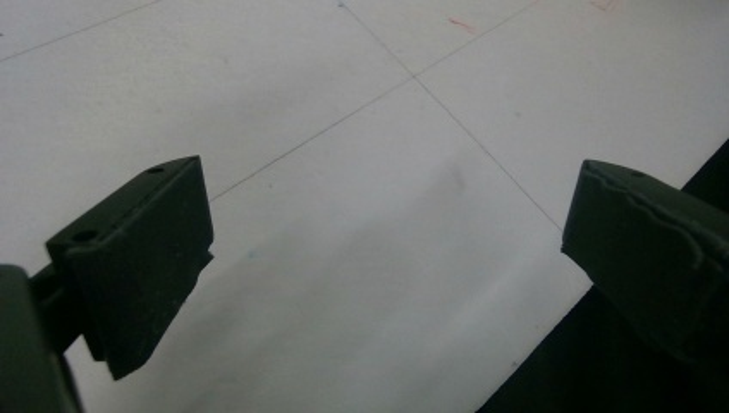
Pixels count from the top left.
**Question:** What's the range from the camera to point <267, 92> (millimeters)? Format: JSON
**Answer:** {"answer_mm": 147}

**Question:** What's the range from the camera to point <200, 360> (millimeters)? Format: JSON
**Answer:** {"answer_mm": 109}

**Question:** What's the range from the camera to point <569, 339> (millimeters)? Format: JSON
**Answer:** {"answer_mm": 126}

